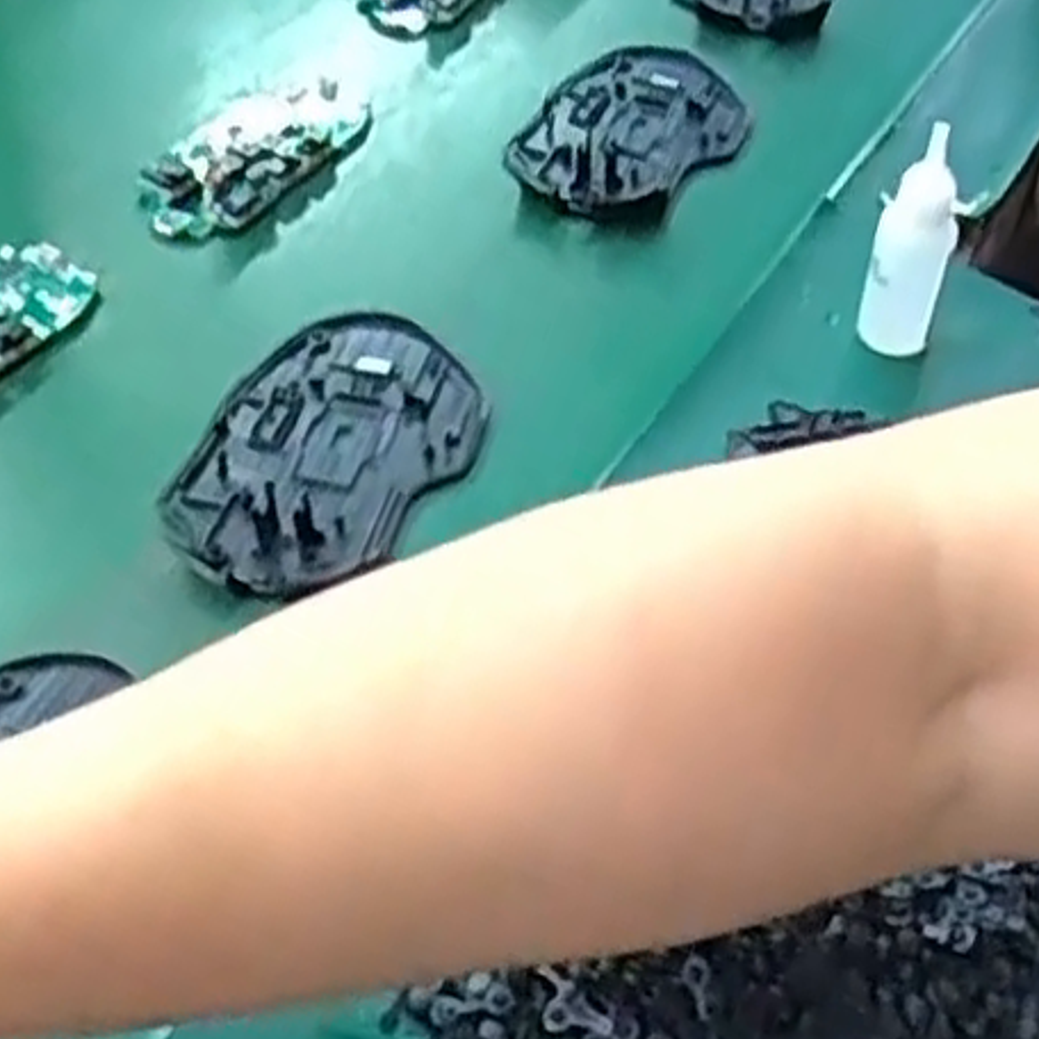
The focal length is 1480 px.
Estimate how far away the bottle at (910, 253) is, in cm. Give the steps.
Opposite edges: (949, 122), (864, 346)
Physical span ≈ 7.4 cm
Span in pixels = sqrt((949 - 864)^2 + (346 - 122)^2) = 240 px
Depth = focal length * physical span / span in pixels = 1480 * 7.4 / 240 = 45.6 cm
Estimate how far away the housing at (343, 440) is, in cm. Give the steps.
Opposite edges: (438, 339), (209, 579)
Physical span ≈ 9.6 cm
Span in pixels = sqrt((438 - 209)^2 + (579 - 339)^2) = 332 px
Depth = focal length * physical span / span in pixels = 1480 * 9.6 / 332 = 42.8 cm
